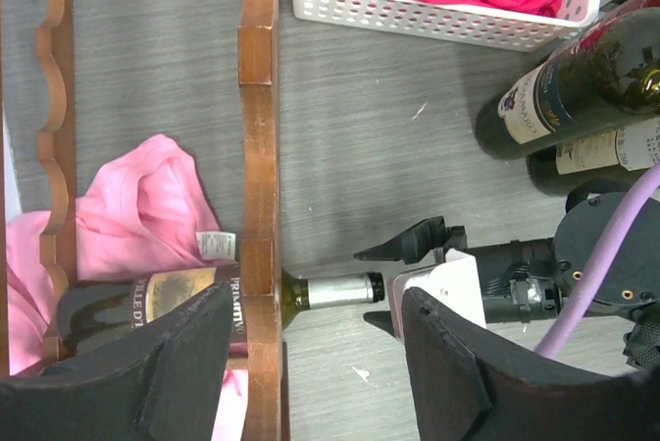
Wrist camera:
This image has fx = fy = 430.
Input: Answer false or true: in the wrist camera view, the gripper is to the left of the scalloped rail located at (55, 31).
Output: false
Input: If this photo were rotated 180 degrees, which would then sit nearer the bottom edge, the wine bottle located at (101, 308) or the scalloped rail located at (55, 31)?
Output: the scalloped rail
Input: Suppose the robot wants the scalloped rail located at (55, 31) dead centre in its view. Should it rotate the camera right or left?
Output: left
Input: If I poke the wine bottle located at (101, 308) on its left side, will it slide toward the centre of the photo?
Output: yes
